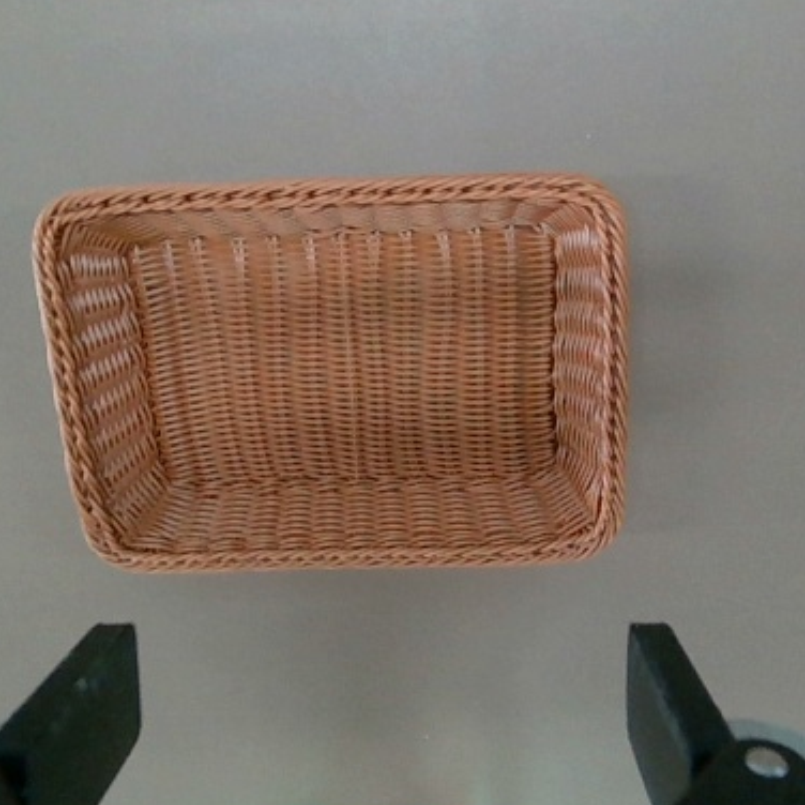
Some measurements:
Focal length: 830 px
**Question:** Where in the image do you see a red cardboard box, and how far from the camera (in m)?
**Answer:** Not in this picture.

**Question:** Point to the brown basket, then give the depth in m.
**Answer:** (322, 198), 0.467 m

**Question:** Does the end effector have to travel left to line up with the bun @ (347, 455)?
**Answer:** Can't see any bun.

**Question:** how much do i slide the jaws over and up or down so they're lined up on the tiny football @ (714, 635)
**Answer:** Not in this picture.

